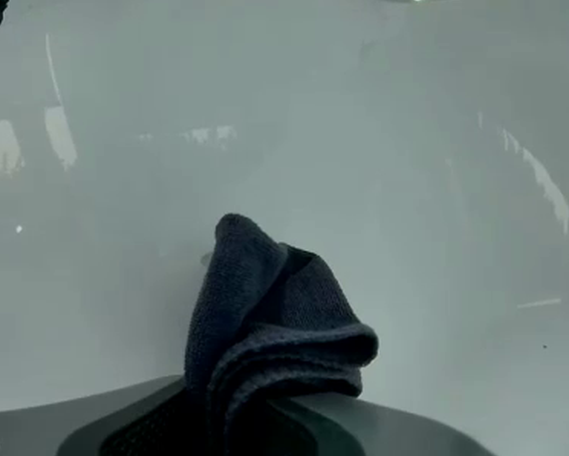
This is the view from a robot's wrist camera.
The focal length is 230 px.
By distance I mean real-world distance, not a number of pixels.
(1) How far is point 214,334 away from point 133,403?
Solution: Roughly 38 mm.
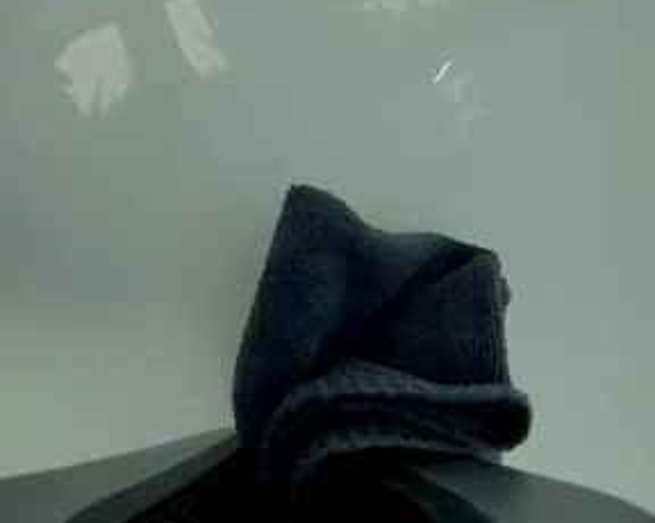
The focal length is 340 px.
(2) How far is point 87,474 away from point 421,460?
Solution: Roughly 77 mm.
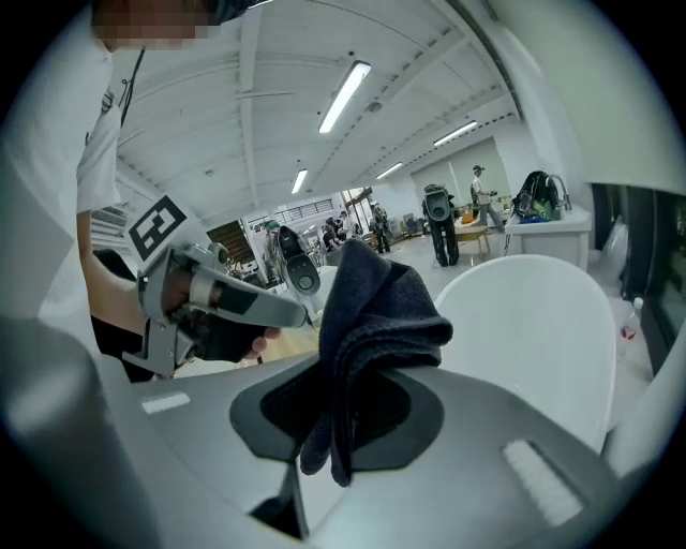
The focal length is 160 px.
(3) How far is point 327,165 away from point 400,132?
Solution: Roughly 1979 mm.
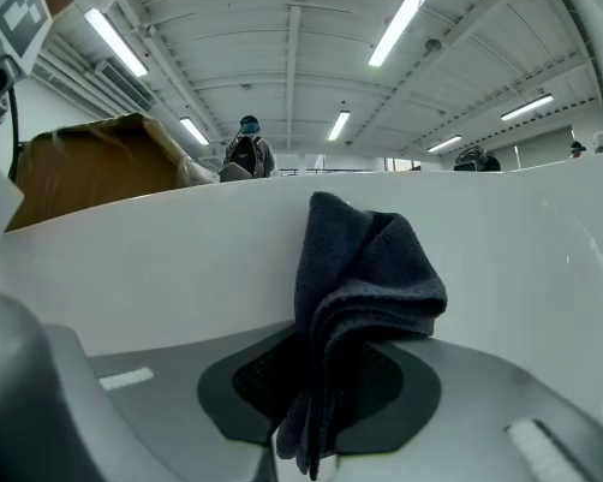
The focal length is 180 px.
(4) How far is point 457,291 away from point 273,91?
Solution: Roughly 3783 mm.
